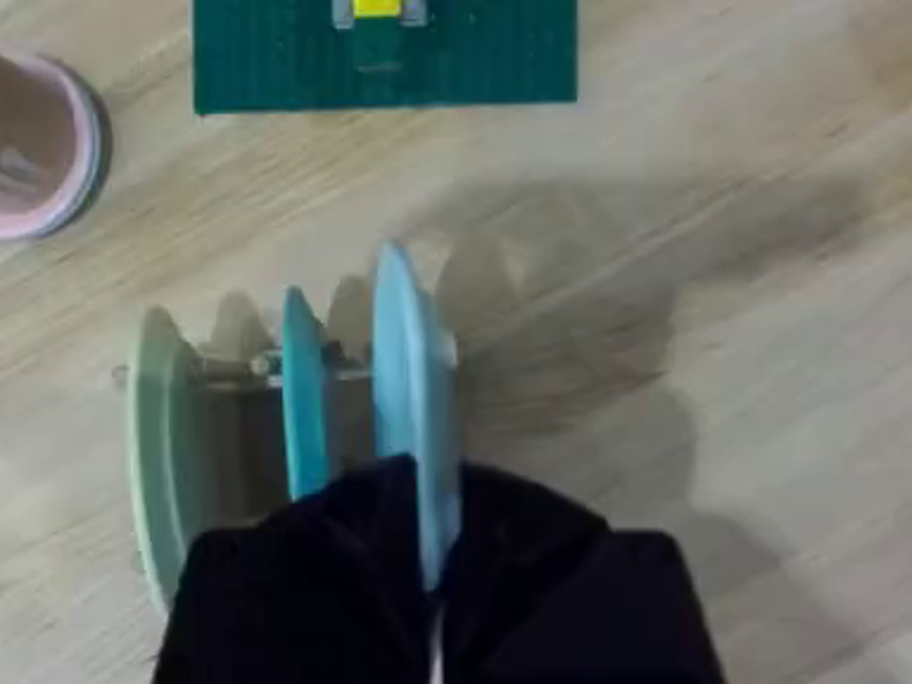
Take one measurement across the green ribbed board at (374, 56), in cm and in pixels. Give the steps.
Real size ≈ 15.9 cm
Edge pixels: (195, 56), (575, 56)
Size in pixels = 575 − 195 = 380 px
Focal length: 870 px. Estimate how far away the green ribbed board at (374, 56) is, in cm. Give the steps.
Depth = focal length × real size / size in pixels = 870 × 15.9 / 380 = 36.4 cm
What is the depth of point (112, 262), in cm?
37.5
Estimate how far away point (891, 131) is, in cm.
34.5
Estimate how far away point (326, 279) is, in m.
0.367
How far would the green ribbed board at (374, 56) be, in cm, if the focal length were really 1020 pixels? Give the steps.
Depth = focal length × real size / size in pixels = 1020 × 15.9 / 380 = 42.7 cm
